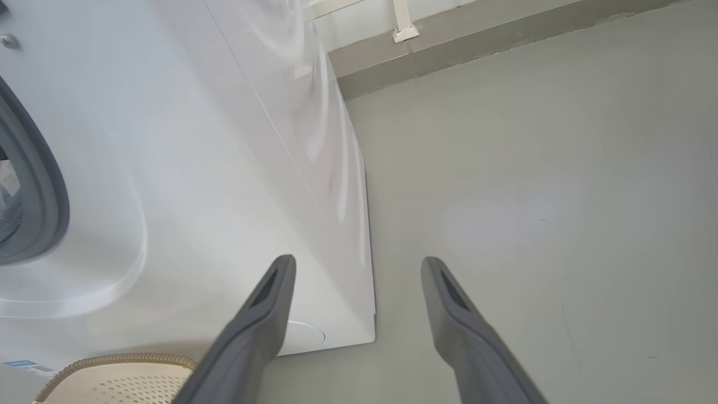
true distance the point at (286, 293) to the point at (657, 277) (millimetres)	469
farther-by the point at (657, 277) vs the point at (111, 295) (millimetres)	62
the point at (166, 382) distance from lens (millimetres)	387
the point at (286, 293) range from camera (millimetres)	89
depth reading for the point at (138, 131) (millimetres)	185
